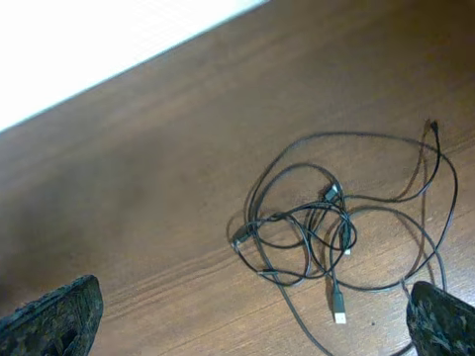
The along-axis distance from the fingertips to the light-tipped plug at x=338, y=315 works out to 22.6 cm.
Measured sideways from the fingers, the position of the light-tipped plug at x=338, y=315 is 10.2 cm to the right.
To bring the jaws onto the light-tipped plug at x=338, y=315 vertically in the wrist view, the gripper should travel 26.0 cm down.
